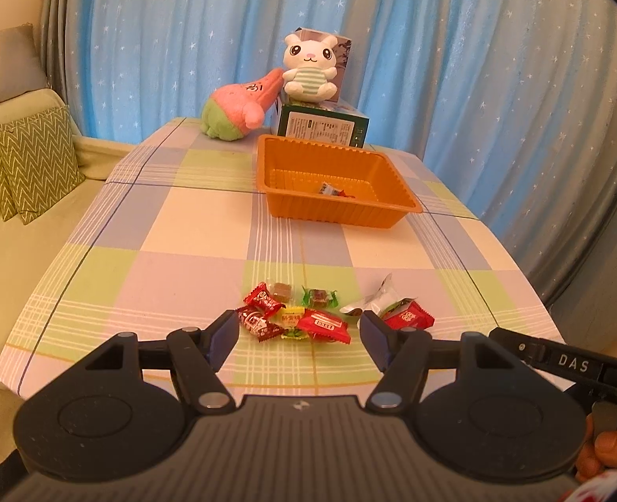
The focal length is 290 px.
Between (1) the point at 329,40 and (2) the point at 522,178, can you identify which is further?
(2) the point at 522,178

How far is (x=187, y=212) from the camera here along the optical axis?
42.8 cm

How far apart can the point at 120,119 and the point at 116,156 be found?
235 mm

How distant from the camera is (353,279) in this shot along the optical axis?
0.394 metres

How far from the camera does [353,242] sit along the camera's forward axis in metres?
0.456

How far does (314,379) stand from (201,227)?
0.881ft

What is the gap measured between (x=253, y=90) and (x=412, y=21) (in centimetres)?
60.0

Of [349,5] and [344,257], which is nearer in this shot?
[344,257]

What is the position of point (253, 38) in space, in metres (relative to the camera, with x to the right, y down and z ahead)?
(-0.183, -0.725, 0.801)

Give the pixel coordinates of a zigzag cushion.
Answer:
(32, 160)

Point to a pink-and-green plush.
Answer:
(237,109)

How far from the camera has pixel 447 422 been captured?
0.163 ft

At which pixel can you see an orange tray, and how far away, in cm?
(336, 216), 46.9 cm

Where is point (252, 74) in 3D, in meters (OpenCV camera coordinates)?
(-0.195, -0.619, 0.886)

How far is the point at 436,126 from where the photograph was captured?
896 millimetres

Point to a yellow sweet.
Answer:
[291, 319]

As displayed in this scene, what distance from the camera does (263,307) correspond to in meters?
0.309

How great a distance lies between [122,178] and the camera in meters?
0.458

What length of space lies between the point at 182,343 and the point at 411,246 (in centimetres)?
45.7

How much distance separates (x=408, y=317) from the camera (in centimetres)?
31.9

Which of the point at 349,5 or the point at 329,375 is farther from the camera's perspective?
the point at 349,5

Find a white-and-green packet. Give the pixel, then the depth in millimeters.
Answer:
(377, 300), 337 millimeters

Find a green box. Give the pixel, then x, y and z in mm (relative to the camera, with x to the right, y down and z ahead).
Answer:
[322,127], at (33, -279, 623)
